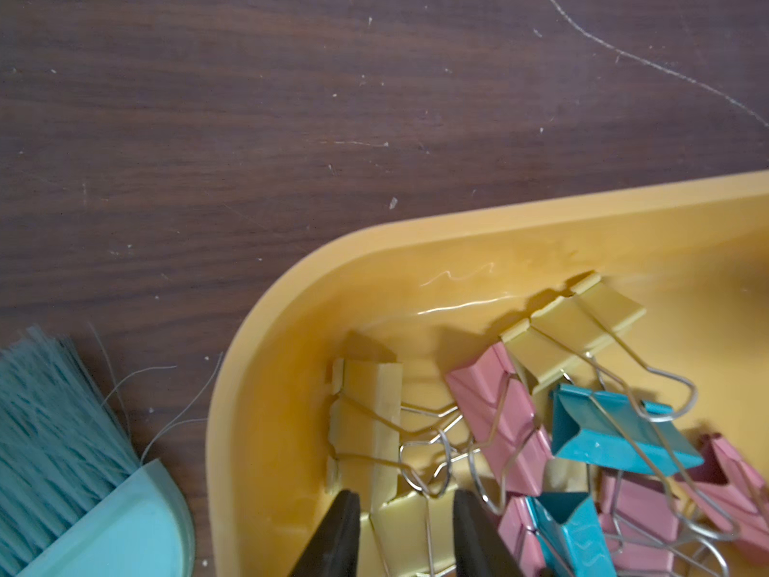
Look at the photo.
If this image were projected onto a see-through screen, is the teal binder clip seen at (598, 423) on the right or left for viewers behind the screen?
left

If my eyes are on the pink clip seen at (476, 383) and I'm where the camera is, should I glance right or left to spot the teal binder clip seen at (598, 423)?
right

